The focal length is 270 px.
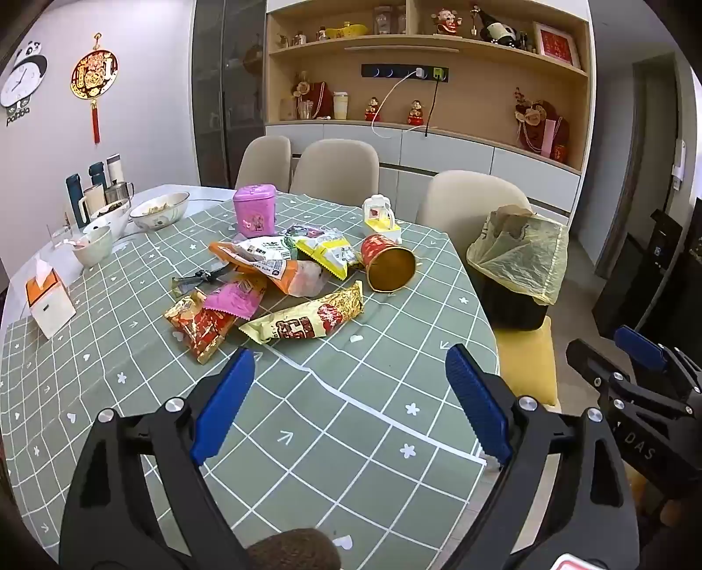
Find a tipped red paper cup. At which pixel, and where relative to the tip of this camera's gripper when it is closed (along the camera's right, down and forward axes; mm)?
(388,263), offset (56, -56, 242)

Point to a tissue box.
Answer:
(48, 303)

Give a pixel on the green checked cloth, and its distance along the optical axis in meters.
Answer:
[334,421], 0.222 meters

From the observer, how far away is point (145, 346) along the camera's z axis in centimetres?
26.6

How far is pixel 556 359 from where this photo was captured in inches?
45.54

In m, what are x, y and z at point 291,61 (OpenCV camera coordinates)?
(-0.363, -1.375, 1.261)

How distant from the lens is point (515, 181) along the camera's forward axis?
0.941m

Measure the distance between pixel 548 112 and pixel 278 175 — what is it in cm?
145.3

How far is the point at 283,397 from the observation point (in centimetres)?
23.9

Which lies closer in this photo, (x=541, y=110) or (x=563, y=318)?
(x=541, y=110)

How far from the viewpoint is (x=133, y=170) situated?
4.492 feet

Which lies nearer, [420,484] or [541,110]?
[420,484]

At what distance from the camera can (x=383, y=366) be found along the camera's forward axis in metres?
0.279

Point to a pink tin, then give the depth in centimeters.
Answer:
(256, 208), 47.2 centimeters

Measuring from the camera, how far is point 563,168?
31.15 inches

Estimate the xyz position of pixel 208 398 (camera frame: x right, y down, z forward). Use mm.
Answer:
(-45, 39, 72)

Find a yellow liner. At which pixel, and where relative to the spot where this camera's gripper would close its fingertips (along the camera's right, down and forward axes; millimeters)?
(520, 263), offset (374, -69, 372)

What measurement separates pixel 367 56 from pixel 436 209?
1.211 meters

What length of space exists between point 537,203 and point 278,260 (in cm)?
114.3

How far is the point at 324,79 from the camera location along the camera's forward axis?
1332mm

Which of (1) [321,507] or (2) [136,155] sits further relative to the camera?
(2) [136,155]

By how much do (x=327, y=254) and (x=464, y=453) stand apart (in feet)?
0.924
